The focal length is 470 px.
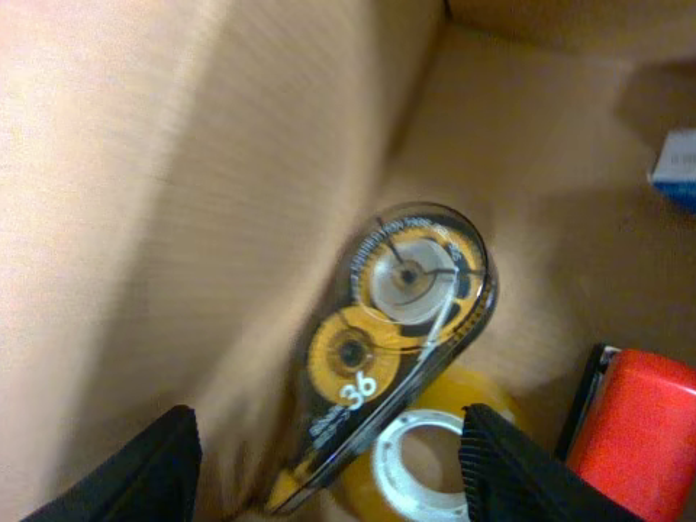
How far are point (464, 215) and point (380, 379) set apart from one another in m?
0.059

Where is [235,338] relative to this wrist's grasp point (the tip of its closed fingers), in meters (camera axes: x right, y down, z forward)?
(-0.024, -0.015, 0.020)

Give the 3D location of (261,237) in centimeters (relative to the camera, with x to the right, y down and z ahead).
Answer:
(-2.0, -0.5, 10.8)

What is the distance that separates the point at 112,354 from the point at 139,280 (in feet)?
0.046

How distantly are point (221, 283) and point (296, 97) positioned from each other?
4.2 cm

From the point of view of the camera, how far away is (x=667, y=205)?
0.438 ft

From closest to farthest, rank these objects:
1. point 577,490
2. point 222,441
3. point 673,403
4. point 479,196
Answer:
point 577,490 → point 673,403 → point 222,441 → point 479,196

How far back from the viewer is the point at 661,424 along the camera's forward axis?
0.319 ft

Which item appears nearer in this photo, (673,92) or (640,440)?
(640,440)

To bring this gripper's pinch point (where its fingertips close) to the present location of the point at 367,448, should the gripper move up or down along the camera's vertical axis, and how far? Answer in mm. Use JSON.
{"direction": "down", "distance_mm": 24}

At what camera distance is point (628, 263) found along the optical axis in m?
0.136

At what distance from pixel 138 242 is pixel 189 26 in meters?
0.035

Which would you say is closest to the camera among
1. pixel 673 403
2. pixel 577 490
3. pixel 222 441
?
pixel 577 490

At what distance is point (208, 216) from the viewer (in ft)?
0.291

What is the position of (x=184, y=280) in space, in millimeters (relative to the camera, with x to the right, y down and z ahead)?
(-32, 4, 90)

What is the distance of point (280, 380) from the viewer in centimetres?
15.3

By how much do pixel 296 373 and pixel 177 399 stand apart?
0.056 m

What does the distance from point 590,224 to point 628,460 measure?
68mm

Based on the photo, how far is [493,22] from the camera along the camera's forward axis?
0.483ft

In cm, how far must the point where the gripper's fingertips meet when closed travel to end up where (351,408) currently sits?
4.1

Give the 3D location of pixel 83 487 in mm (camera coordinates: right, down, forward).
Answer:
(-35, 30, 61)

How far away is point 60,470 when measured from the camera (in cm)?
8.1

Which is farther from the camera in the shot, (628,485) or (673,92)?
(673,92)

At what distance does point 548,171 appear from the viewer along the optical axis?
0.477ft

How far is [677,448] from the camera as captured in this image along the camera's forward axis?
0.096m

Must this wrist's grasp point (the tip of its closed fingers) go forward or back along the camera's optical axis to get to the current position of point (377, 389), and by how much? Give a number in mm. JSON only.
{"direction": "forward", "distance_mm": 39}
